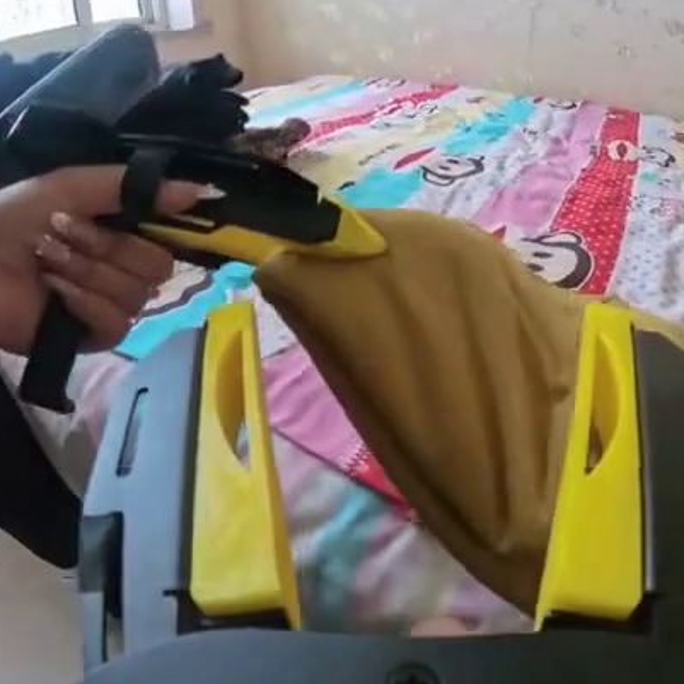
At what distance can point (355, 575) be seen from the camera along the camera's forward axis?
11.43 inches

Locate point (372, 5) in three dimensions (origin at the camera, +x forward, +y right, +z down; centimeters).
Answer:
(168.6, 8.7, -138.7)

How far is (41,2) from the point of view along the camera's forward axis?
1416 mm

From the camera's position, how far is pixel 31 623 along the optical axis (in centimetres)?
80.7

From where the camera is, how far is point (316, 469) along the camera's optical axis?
331 mm

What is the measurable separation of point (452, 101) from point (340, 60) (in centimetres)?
77.0

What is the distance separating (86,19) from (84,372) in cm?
196.3

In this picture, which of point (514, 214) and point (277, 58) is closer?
point (514, 214)

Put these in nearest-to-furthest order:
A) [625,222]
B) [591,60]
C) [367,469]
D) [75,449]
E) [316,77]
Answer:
1. [367,469]
2. [75,449]
3. [625,222]
4. [591,60]
5. [316,77]

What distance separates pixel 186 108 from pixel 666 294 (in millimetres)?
763

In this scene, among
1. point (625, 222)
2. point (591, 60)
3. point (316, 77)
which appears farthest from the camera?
point (316, 77)

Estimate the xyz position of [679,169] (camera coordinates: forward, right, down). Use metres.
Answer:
(0.893, 0.786, -0.405)

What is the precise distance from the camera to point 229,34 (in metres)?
1.985

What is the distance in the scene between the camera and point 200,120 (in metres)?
0.744

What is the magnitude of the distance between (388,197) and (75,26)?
176.9cm

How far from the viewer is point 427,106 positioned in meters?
1.338

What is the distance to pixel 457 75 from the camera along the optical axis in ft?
5.460

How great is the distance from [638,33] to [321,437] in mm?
1729

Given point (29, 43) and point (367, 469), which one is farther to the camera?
point (29, 43)

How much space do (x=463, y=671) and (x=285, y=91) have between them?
1946 mm

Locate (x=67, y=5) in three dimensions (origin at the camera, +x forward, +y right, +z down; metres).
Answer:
(1.510, -1.186, -1.334)

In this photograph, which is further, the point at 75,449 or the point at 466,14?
the point at 466,14

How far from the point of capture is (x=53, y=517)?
0.665 metres
